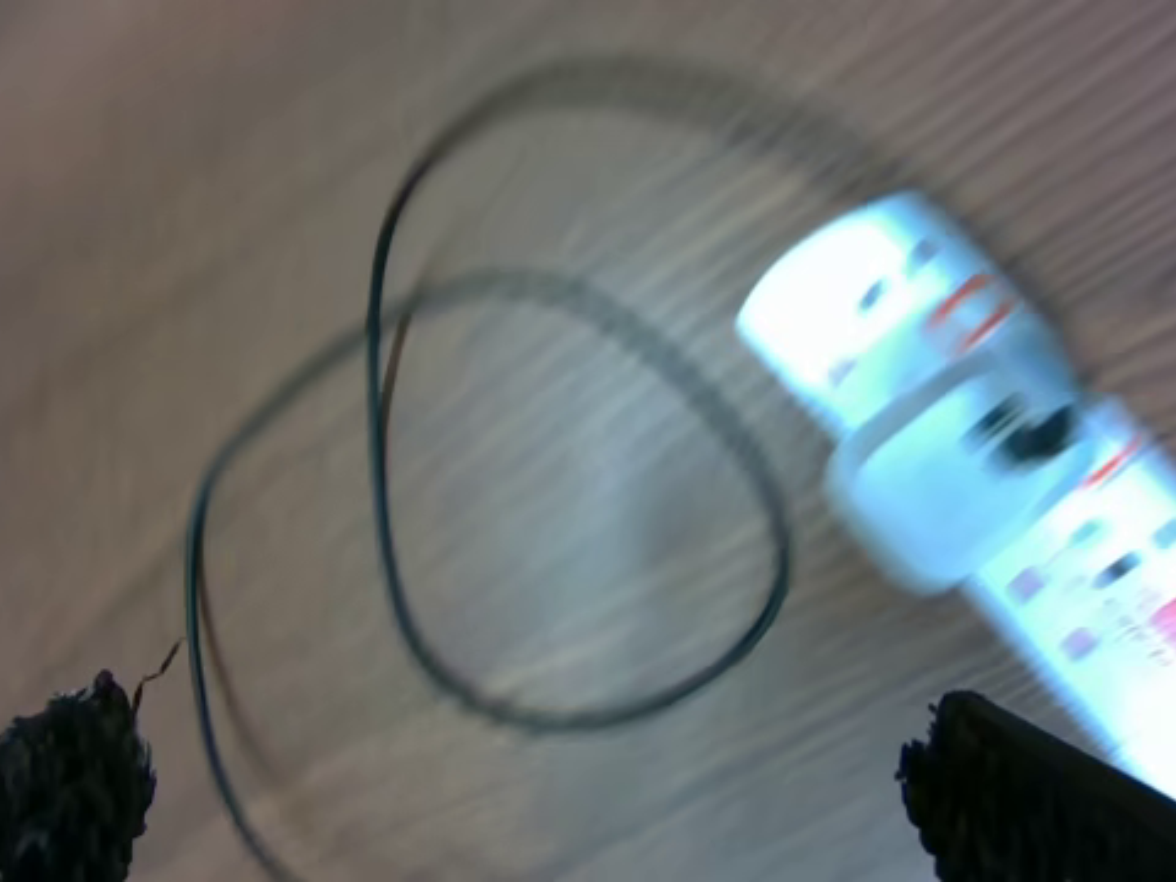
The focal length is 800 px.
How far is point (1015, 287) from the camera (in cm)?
26.2
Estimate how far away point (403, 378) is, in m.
0.317
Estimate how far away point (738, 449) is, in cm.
28.5
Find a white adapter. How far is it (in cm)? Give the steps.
Location: (1008, 493)
Opposite edges: (995, 623), (1169, 461)
Apparent size = sqrt((1169 - 995)^2 + (623 - 461)^2) = 238 px
Physical size ≈ 6.9 cm
Depth = focal length * physical size / apparent size = 800 * 6.9 / 238 = 23.2 cm
